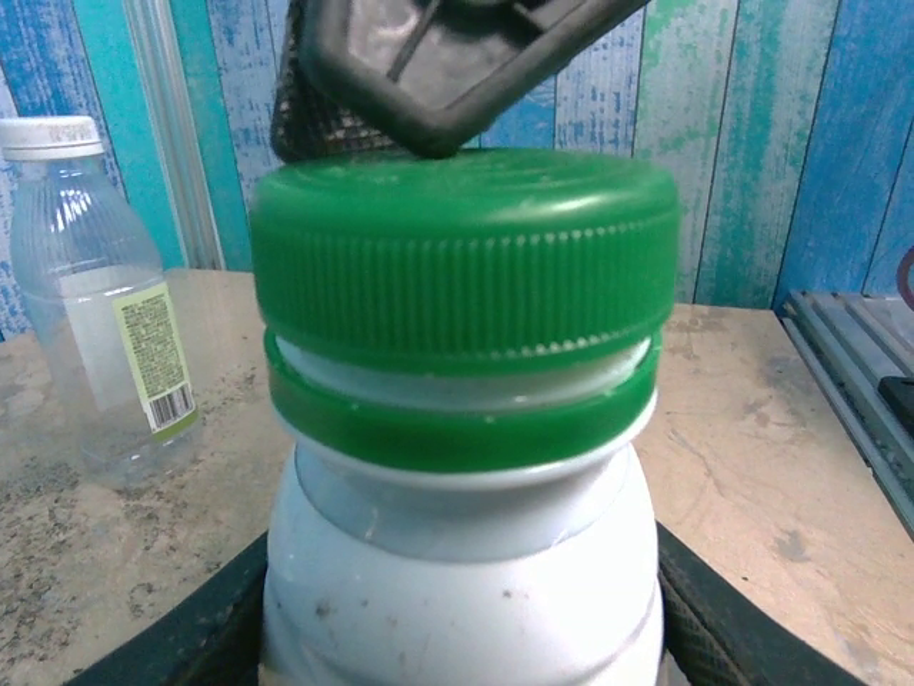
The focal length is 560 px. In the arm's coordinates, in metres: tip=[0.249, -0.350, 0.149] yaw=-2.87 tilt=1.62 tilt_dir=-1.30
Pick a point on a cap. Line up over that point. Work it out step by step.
Cap: pixel (30, 139)
Where the gripper would land: below the picture
Offset right in the picture ≈ -0.193 m
Offset up in the picture ≈ 0.190 m
Picture right, in the arm's axes = (cos(yaw), sin(yaw)) = (cos(-2.87), sin(-2.87)) = (-0.963, -0.268)
Picture up, in the arm's axes = (-sin(yaw), cos(yaw)) = (0.268, -0.963)
Move = offset right × picture right + offset up × picture up = -0.193 × (-0.963, -0.268) + 0.190 × (0.268, -0.963) = (0.237, -0.131) m
Target = tip + move = (0.249, -0.350) + (0.237, -0.131) = (0.486, -0.481) m
Length of the move = √(0.237² + (-0.131)²) = 0.271 m
Lined up before moving (within 0.02 m)? 0.271 ≥ 0.02, so no
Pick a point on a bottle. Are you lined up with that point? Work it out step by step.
Bottle: pixel (87, 263)
Where the gripper would land: below the picture
Offset right in the picture ≈ -0.186 m
Offset up in the picture ≈ 0.190 m
Picture right, in the arm's axes = (cos(yaw), sin(yaw)) = (cos(-2.87), sin(-2.87)) = (-0.963, -0.268)
Picture up, in the arm's axes = (-sin(yaw), cos(yaw)) = (0.268, -0.963)
Move = offset right × picture right + offset up × picture up = -0.186 × (-0.963, -0.268) + 0.190 × (0.268, -0.963) = (0.230, -0.133) m
Target = tip + move = (0.249, -0.350) + (0.230, -0.133) = (0.479, -0.483) m
Length of the move = √(0.230² + (-0.133)²) = 0.266 m
Lined up (within 0.02 m)? 0.266 ≥ 0.02, so no
